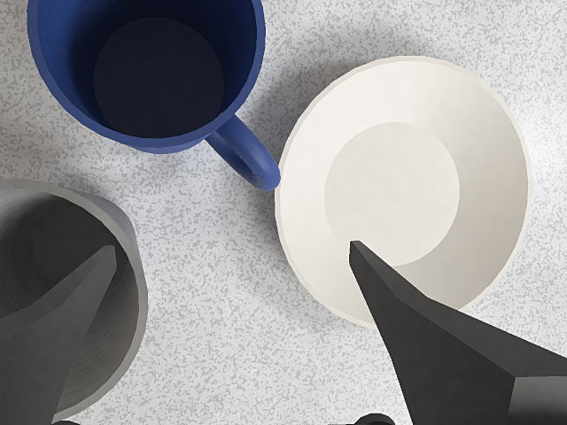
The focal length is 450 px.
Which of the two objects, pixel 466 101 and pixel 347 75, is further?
pixel 466 101

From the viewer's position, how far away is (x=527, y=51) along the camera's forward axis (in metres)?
0.297

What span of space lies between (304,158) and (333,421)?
0.551 feet

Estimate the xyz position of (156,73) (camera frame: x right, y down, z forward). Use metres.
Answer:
(-0.069, -0.075, 0.241)

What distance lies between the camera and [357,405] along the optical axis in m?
0.296

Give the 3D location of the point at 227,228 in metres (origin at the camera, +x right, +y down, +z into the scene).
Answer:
(-0.033, 0.009, 0.263)

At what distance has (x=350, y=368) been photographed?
0.292m

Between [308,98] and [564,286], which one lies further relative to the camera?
[564,286]

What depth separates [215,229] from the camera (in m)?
0.262

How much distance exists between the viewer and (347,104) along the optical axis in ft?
0.844

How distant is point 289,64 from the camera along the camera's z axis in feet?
0.859

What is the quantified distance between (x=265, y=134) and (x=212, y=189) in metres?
0.045

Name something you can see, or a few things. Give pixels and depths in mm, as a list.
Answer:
- mug (158,73): 241 mm
- cup (5,269): 203 mm
- plate (404,183): 282 mm

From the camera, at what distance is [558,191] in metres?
0.313

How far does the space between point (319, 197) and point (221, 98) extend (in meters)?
0.080

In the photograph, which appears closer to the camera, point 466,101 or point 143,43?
point 143,43

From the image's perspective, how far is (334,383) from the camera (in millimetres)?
290

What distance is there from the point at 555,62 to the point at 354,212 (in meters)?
0.161
